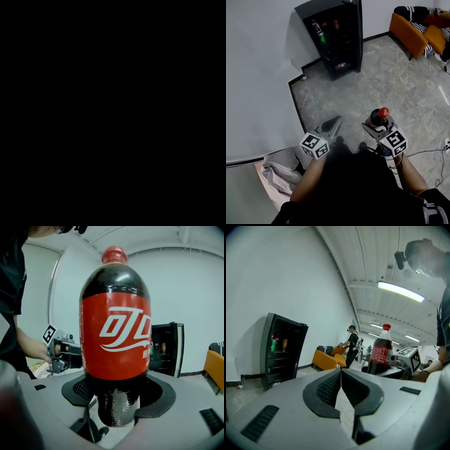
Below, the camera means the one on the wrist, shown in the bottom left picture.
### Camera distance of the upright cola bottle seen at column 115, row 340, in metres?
0.051 metres from the camera.

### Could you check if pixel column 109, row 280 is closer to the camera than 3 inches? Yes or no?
yes

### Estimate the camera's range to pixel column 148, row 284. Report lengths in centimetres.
88.3 centimetres.

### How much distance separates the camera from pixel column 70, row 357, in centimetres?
Depth: 19.3 centimetres.

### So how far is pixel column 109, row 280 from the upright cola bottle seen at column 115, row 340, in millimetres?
They're about 53 millimetres apart.

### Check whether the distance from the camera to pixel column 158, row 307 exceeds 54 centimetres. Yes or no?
yes

